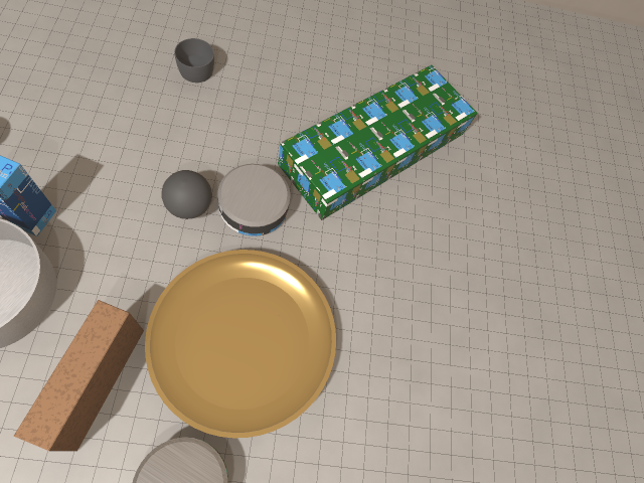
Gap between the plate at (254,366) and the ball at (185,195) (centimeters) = 5.0
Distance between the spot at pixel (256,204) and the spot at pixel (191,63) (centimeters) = 25.3
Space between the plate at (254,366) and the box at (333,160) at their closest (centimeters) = 7.6
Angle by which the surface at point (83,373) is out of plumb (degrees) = 90
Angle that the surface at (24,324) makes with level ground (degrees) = 88
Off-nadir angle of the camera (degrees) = 25
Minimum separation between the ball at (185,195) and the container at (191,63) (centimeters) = 16.0
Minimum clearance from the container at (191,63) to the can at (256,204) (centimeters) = 15.9
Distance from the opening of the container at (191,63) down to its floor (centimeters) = 2.7
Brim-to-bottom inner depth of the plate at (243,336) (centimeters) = 1.7
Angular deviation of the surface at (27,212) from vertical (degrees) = 0
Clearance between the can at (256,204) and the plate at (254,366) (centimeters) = 2.4
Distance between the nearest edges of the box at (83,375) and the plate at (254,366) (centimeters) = 0.6
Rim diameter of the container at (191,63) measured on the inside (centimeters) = 4.9
